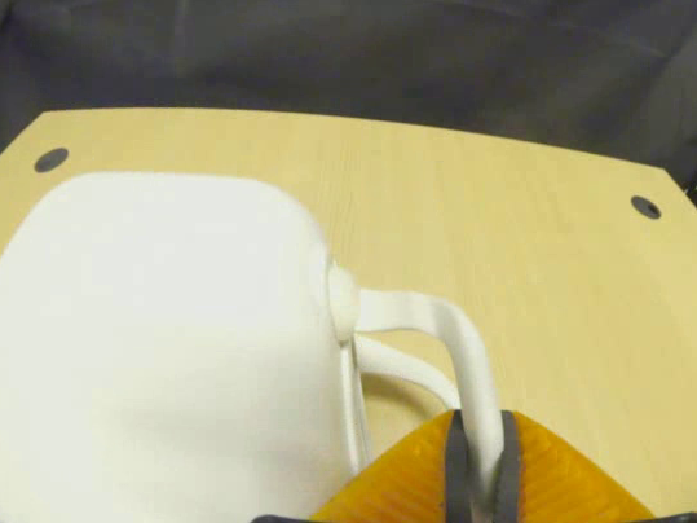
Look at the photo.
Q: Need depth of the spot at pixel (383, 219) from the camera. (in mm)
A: 476 millimeters
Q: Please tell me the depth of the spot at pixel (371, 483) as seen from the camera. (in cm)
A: 10.4 centimeters
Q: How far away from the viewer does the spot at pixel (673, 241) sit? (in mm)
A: 487 millimeters
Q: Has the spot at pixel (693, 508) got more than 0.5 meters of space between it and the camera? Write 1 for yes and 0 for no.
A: 0
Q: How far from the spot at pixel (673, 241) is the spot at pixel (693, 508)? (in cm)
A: 46.4 centimeters
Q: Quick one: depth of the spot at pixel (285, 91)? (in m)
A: 0.785 meters
